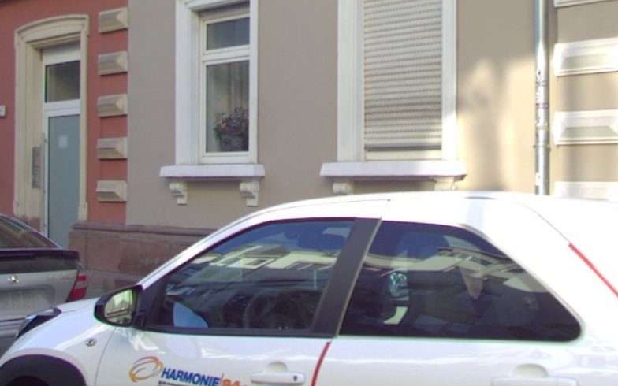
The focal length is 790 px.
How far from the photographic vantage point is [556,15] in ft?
20.9

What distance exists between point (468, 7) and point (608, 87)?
4.94 ft

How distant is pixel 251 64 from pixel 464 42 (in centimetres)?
341

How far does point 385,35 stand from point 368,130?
917mm

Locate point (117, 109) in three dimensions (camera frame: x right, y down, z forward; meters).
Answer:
(-2.40, -1.03, 9.81)

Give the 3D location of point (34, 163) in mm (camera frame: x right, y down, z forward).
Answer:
(-4027, -427, 11495)

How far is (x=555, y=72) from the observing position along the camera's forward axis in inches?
251

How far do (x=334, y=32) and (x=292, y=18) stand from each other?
60 cm

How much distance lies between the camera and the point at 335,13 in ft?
25.5

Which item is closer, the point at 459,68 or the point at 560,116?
the point at 560,116

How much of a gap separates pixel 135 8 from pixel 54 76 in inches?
103

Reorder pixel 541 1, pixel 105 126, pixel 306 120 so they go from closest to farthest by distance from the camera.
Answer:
pixel 541 1 < pixel 306 120 < pixel 105 126

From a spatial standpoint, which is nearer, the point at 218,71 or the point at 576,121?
the point at 576,121

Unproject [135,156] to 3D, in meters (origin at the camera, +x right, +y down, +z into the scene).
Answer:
(-2.15, -0.45, 9.75)

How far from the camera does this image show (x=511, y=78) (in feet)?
21.7

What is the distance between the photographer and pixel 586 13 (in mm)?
6014

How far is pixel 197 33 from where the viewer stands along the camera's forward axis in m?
9.22

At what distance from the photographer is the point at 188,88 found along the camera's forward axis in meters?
9.16

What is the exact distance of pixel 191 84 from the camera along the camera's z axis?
9.19m

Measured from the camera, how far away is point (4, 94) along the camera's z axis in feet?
38.2

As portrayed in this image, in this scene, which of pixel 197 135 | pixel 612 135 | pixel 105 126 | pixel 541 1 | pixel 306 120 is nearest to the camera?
pixel 612 135

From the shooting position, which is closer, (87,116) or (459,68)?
(459,68)

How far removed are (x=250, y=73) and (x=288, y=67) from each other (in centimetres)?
55
